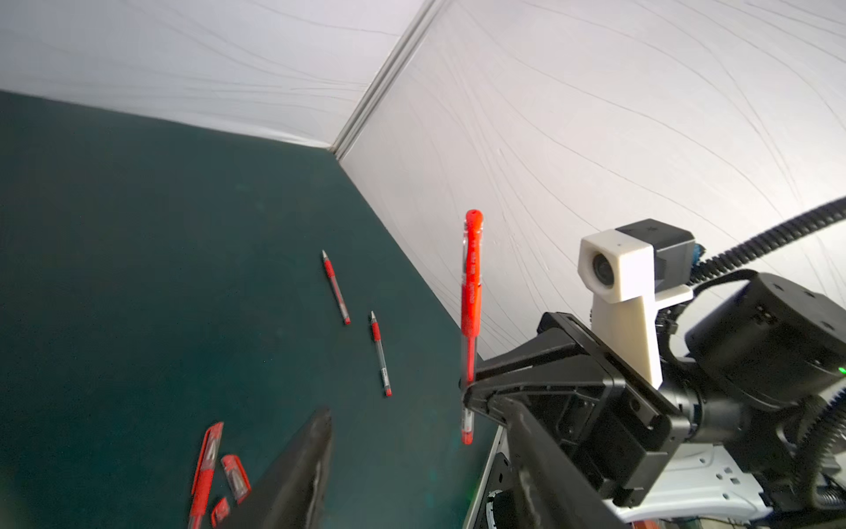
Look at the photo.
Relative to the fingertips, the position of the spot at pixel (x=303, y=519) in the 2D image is lower.
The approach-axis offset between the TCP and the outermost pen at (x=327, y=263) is 0.38 m.
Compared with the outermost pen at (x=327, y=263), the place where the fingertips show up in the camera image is lower.
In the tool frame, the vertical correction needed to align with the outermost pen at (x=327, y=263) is 0.15 m down.
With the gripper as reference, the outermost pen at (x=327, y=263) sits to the left.
